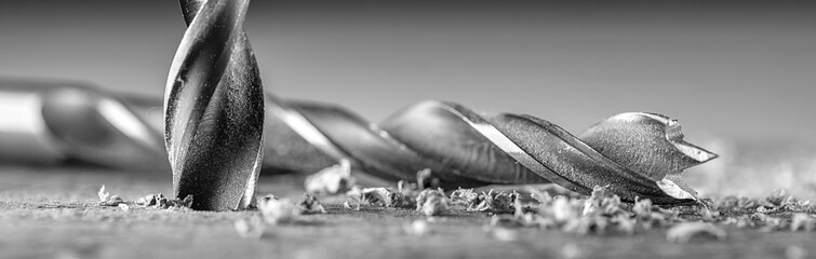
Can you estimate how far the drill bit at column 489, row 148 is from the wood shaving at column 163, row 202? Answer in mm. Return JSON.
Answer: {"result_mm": 31}
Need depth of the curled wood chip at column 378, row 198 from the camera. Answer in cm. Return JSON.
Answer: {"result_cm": 11.6}
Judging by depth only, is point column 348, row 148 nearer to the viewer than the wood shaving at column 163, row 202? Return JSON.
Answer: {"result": false}
